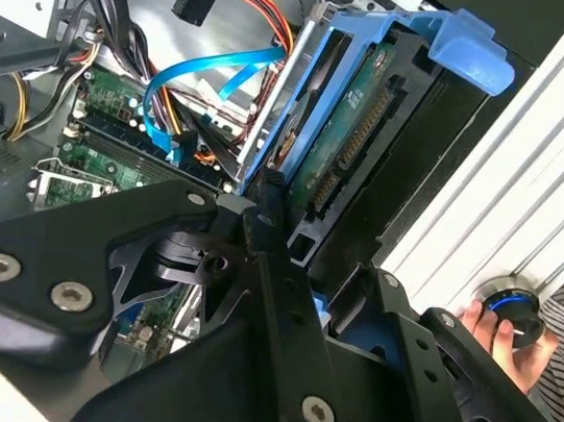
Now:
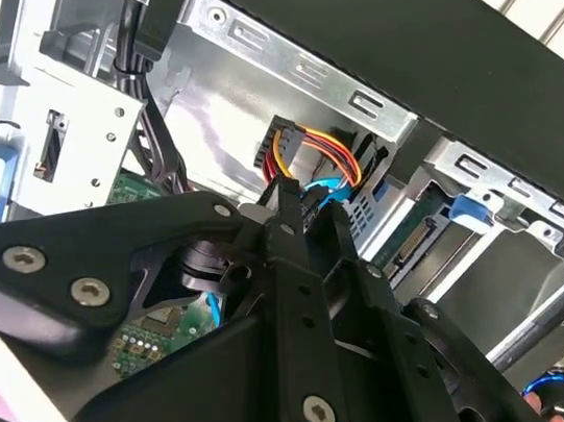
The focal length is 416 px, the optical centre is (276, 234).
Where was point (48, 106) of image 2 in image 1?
out of view
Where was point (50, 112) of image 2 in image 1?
out of view
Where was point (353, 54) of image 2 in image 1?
out of view
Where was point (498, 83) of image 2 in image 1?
out of view
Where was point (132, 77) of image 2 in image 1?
out of view
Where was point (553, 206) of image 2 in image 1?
[421, 6]
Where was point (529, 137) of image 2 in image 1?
out of view
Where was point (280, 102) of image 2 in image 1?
[241, 5]
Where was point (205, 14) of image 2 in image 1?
out of view
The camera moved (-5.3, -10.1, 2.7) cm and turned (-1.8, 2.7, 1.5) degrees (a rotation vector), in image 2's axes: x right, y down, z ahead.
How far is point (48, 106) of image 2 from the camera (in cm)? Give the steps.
Match in image 1: out of view, so can't triangulate
Estimated depth ≈ 14.3 cm
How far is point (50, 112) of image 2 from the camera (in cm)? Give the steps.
Match in image 1: out of view, so can't triangulate
Estimated depth ≈ 14.5 cm
